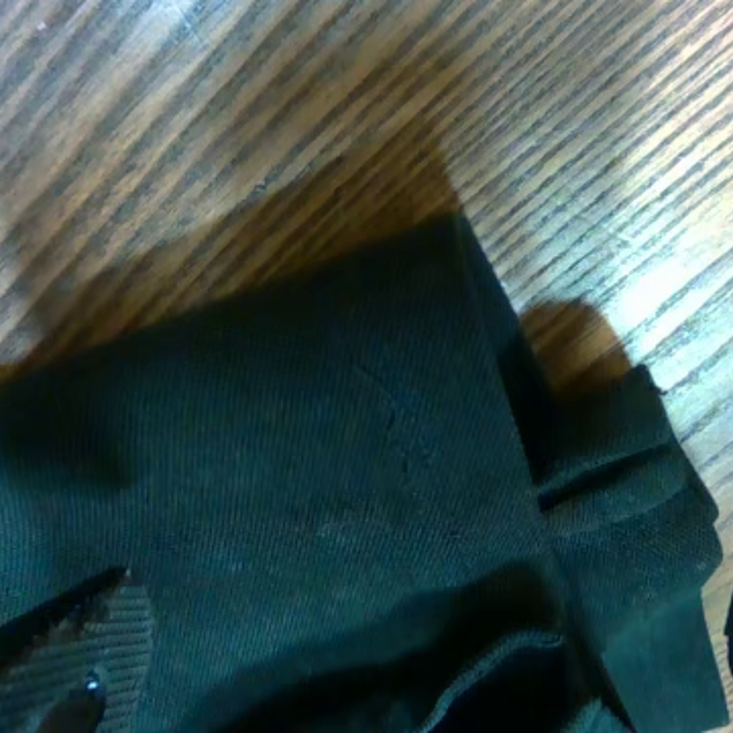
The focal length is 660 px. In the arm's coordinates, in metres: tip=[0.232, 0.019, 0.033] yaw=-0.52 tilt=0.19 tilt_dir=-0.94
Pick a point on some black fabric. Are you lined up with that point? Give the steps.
Black fabric: pixel (414, 540)
Going straight down, the gripper lands at: (415, 504)
Offset right in the picture ≈ 0.000 m
Offset up in the picture ≈ -0.008 m
Picture right, in the arm's axes = (cos(yaw), sin(yaw)) = (cos(-0.52), sin(-0.52)) = (0.868, -0.497)
Picture up, in the arm's axes = (-sin(yaw), cos(yaw)) = (0.497, 0.868)
Move = offset right × picture right + offset up × picture up = 0.000 × (0.868, -0.497) + (-0.008) × (0.497, 0.868) = (-0.004, -0.007) m
New position = tip + move = (0.232, 0.019) + (-0.004, -0.007) = (0.228, 0.012) m
Distance to move = √((-0.004)² + (-0.007)²) = 0.008 m
Lined up (within 0.02 m)? 0.008 < 0.02, so yes
